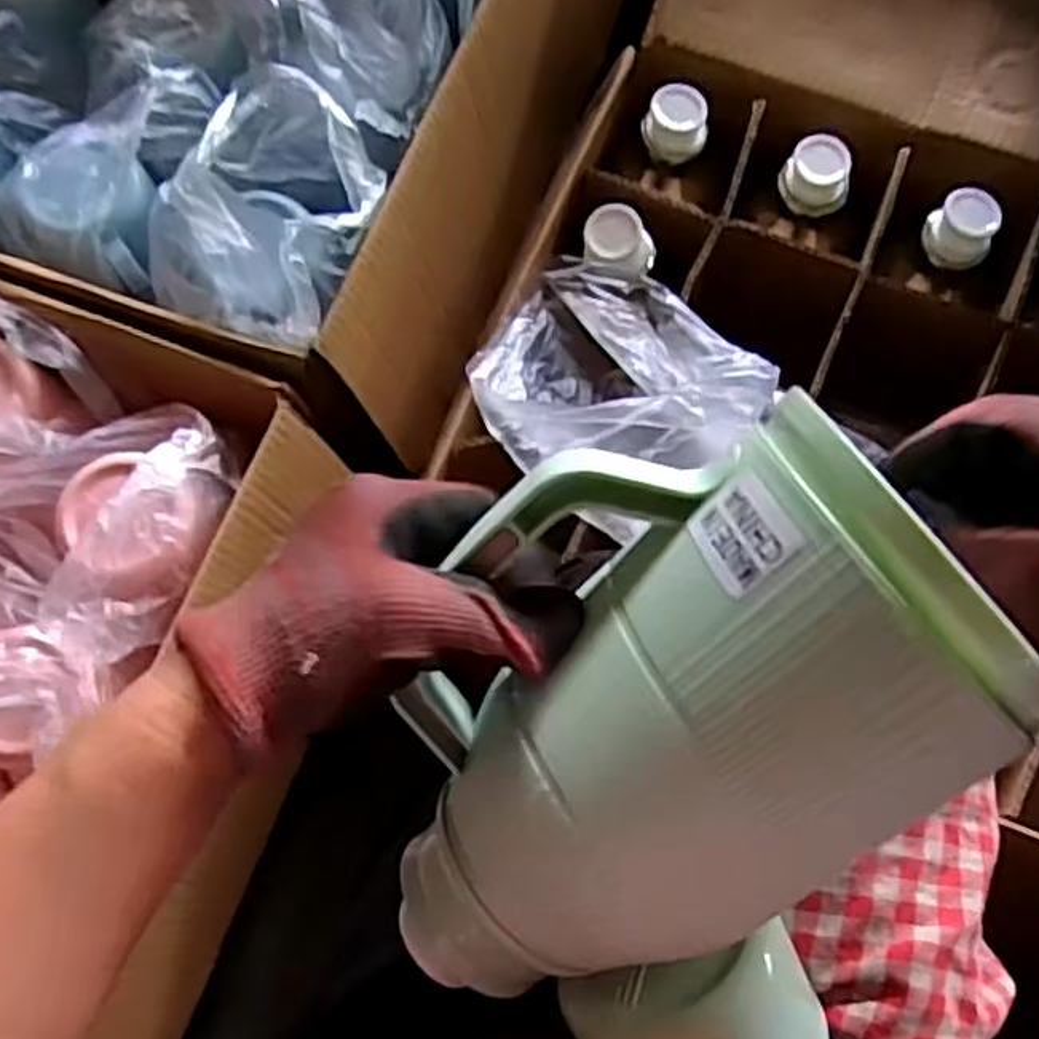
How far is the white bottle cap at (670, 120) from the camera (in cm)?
72.5
